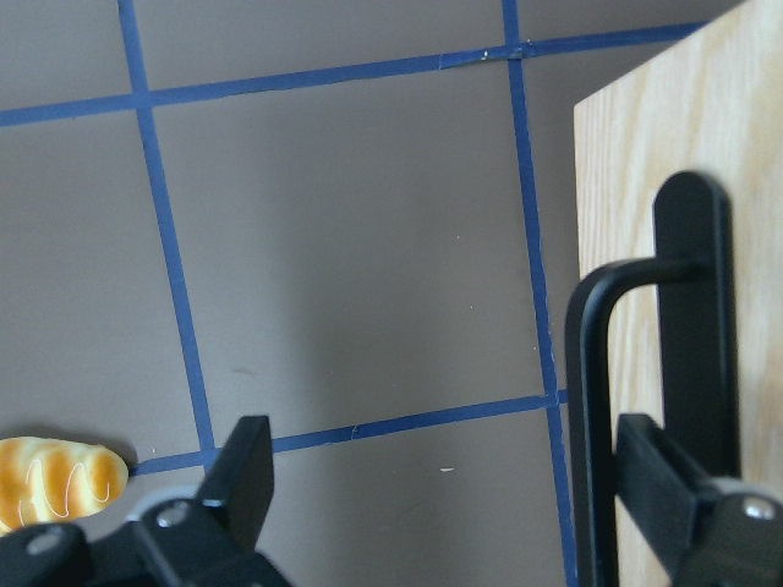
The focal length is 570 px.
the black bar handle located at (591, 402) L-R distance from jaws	3.6 cm to the right
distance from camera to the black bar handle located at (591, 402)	14.3 cm
